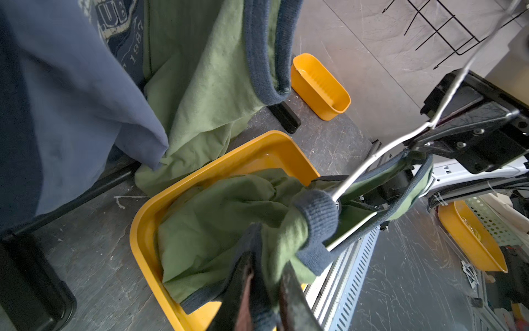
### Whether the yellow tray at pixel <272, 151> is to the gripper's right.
Yes.

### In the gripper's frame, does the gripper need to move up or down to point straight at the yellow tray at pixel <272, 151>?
Down.

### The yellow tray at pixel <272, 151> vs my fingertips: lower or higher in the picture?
Higher.

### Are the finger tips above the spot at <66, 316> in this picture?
Yes.

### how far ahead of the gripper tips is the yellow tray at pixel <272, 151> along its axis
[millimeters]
363 millimeters.

